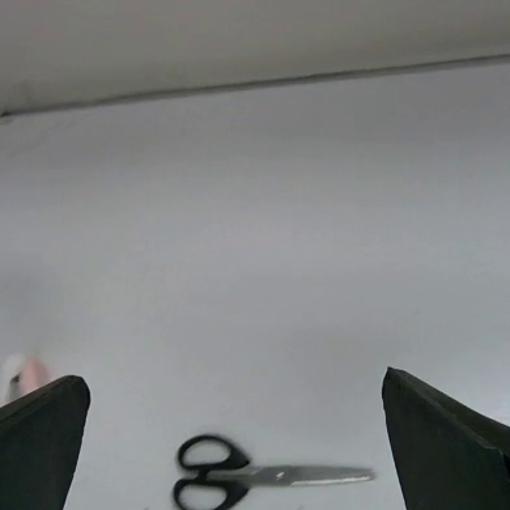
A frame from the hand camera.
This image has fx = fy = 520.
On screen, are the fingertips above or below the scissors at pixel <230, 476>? Above
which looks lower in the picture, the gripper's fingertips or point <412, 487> Point <412, 487>
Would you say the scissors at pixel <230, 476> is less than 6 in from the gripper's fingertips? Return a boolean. False
